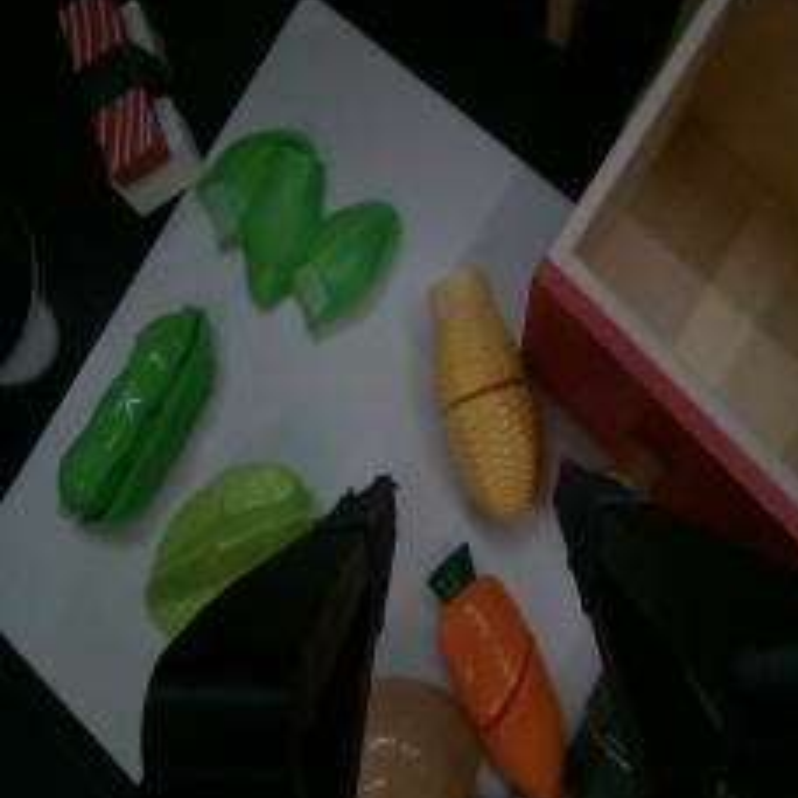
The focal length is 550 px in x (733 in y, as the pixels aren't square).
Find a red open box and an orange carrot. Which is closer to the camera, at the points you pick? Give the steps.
Red open box: at (754, 246), depth ≈ 24.7 cm
Orange carrot: at (498, 673), depth ≈ 20.0 cm
Compare the depths: 20.0 < 24.7
Answer: orange carrot
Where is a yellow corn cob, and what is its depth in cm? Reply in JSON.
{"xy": [484, 397], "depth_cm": 21.3}
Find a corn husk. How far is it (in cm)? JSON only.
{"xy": [302, 222], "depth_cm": 25.6}
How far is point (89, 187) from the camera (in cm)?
28.0
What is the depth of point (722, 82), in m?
0.227
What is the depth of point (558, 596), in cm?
23.3
